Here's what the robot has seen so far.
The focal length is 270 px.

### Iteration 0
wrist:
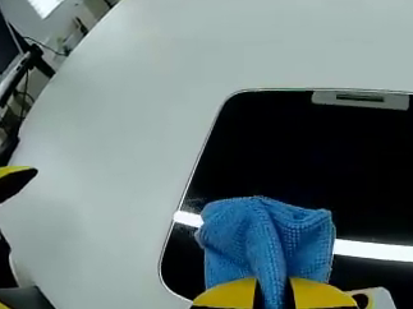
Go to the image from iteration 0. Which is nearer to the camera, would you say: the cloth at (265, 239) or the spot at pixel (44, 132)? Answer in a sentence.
For the cloth at (265, 239) versus the spot at pixel (44, 132), closer to the camera is the cloth at (265, 239).

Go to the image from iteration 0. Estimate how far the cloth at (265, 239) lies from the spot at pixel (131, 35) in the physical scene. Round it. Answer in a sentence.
Between the spot at pixel (131, 35) and the cloth at (265, 239), the distance is 48 cm.


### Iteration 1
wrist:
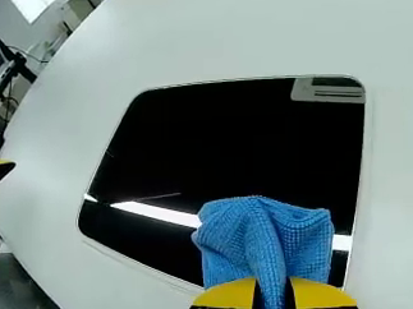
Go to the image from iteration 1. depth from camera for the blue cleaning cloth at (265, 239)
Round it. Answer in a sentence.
Measured from the camera, the blue cleaning cloth at (265, 239) is 11 cm away.

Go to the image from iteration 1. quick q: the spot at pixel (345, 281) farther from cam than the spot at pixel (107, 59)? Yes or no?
no

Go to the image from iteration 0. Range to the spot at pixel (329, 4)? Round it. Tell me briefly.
The depth of the spot at pixel (329, 4) is 24 cm.

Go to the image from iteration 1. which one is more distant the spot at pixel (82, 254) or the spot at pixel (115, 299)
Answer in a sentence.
Of the pair the spot at pixel (82, 254) and the spot at pixel (115, 299), the one farther out is the spot at pixel (82, 254).

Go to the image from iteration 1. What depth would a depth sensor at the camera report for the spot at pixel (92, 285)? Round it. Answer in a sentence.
The camera sees the spot at pixel (92, 285) at a depth of 20 cm.

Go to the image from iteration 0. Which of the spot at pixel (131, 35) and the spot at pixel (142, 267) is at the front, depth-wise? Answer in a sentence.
Weighing the spot at pixel (131, 35) against the spot at pixel (142, 267) for camera distance, the nearer is the spot at pixel (142, 267).

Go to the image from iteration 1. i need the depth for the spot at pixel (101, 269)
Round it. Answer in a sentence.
The camera sees the spot at pixel (101, 269) at a depth of 20 cm.

